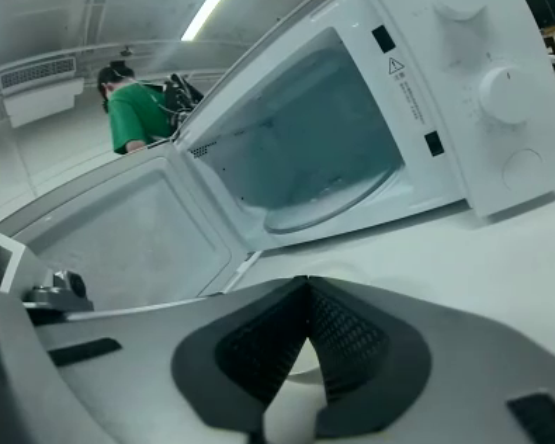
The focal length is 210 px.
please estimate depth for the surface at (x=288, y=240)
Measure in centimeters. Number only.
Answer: 31.0
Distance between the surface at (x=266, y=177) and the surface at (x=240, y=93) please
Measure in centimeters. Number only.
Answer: 25.5
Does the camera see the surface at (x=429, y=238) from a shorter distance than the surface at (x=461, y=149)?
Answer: No
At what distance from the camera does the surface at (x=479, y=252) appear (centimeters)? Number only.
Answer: 13.1
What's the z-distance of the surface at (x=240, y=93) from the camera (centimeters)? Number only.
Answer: 21.2
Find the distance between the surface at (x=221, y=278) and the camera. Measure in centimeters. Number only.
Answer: 33.4
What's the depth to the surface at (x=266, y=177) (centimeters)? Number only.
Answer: 46.2
